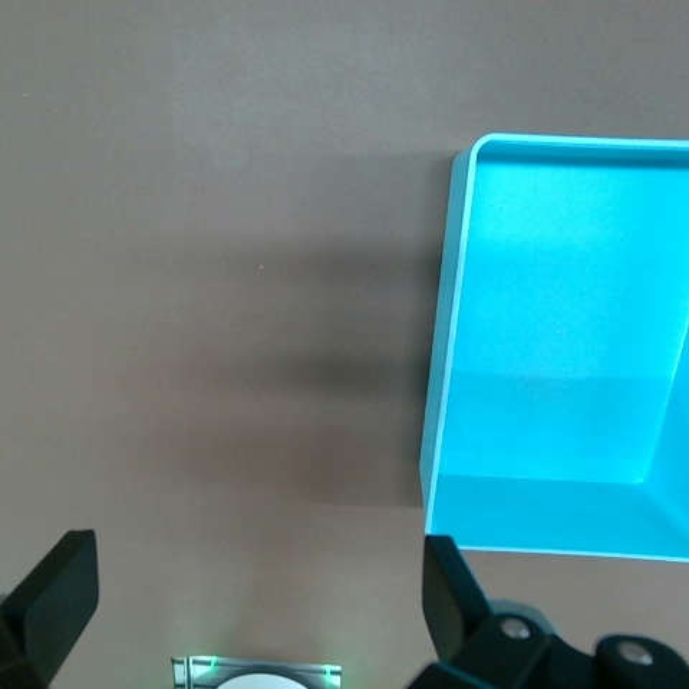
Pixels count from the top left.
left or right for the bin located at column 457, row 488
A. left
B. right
B.
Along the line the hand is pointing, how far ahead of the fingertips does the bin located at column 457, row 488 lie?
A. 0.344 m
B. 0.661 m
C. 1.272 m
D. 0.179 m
A.
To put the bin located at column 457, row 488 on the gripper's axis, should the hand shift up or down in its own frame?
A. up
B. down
B.
